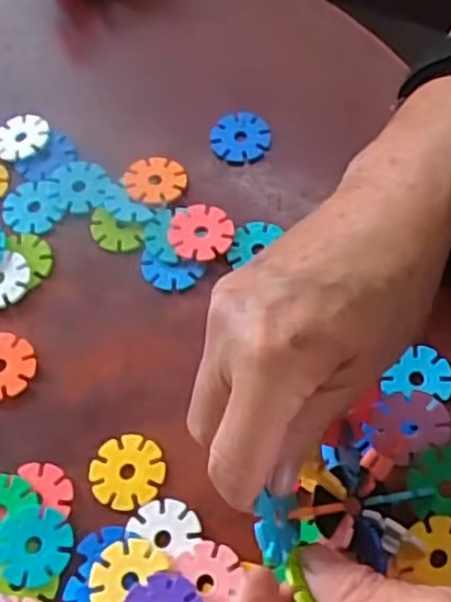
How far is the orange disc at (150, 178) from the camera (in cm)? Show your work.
Opposite edges: (120, 181), (188, 181)
True size ~ 3.5 cm
Apparent size = 188 - 120 = 68 px
Focal length ~ 720 px
Depth = focal length * true size / apparent size = 720 * 3.5 / 68 = 37.1 cm
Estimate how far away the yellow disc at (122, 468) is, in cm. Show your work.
Opposite edges: (128, 433), (128, 513)
True size ~ 3.4 cm
Apparent size = 513 - 433 = 80 px
Depth = focal length * true size / apparent size = 720 * 3.4 / 80 = 30.6 cm
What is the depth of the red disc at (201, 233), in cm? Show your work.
Opposite edges: (167, 233), (234, 233)
True size ~ 3.3 cm
Apparent size = 234 - 167 = 67 px
Depth = focal length * true size / apparent size = 720 * 3.3 / 67 = 35.5 cm
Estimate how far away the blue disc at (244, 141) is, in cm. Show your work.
Opposite edges: (209, 138), (271, 138)
True size ~ 3.3 cm
Apparent size = 271 - 209 = 62 px
Depth = focal length * true size / apparent size = 720 * 3.3 / 62 = 38.3 cm
